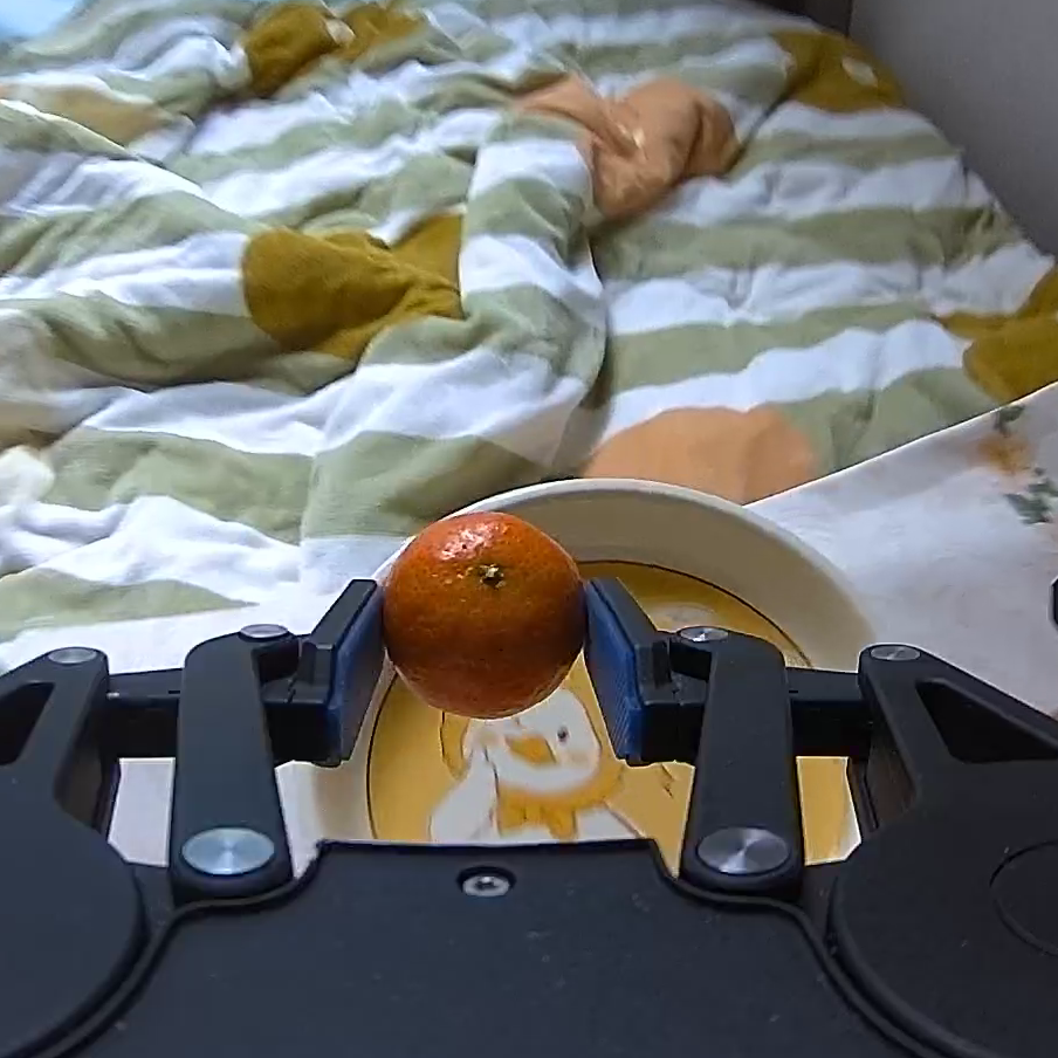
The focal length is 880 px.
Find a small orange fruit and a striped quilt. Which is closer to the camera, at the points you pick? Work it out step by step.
Small orange fruit: pixel (481, 600), depth: about 12.8 cm
Striped quilt: pixel (110, 331), depth: about 60.1 cm
Compare the depths: 12.8 < 60.1
Closer to the camera: small orange fruit
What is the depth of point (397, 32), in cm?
93.2
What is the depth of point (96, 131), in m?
0.79
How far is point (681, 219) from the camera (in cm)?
76.8
